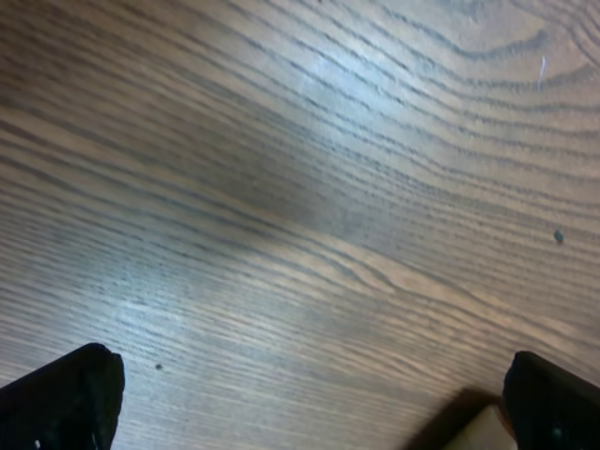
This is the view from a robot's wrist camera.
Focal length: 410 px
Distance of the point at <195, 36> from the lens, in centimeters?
~15.4cm

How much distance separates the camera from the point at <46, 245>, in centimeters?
~17.4cm

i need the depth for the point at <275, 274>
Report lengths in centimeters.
~19.6cm

